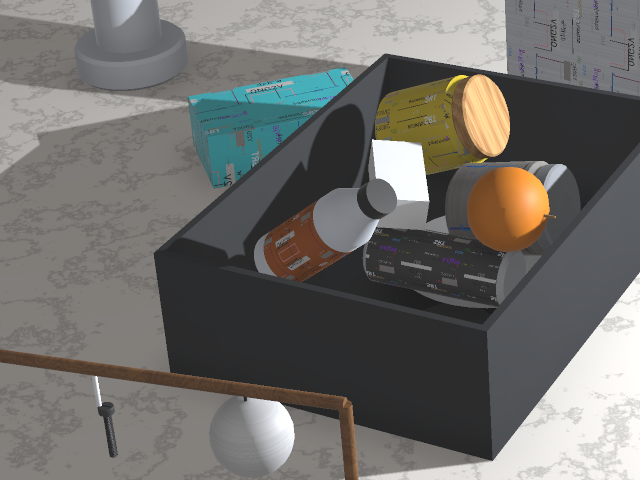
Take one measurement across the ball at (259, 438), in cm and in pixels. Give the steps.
Real size ≈ 5.5 cm
Opposite edges: (209, 432), (292, 443)
Size in pixels = √((292 − 209)² + (443 − 432)²) = 84 px
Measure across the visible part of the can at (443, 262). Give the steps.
Real size ≈ 5.3 cm
Opposite edges: (437, 294), (450, 234)
Size in pixels = √((450 − 437)² + (294 − 234)²) = 61 px
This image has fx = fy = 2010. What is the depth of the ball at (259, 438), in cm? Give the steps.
Depth = focal length × real size / size in pixels = 2010 × 5.5 / 84 = 131.6 cm
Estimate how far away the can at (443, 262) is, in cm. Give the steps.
Depth = focal length × real size / size in pixels = 2010 × 5.3 / 61 = 174.6 cm
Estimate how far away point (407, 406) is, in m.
1.576
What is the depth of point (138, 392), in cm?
167.8
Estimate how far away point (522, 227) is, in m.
1.644
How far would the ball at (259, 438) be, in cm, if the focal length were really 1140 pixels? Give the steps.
Depth = focal length × real size / size in pixels = 1140 × 5.5 / 84 = 74.6 cm
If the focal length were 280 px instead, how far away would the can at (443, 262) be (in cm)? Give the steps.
Depth = focal length × real size / size in pixels = 280 × 5.3 / 61 = 24.3 cm
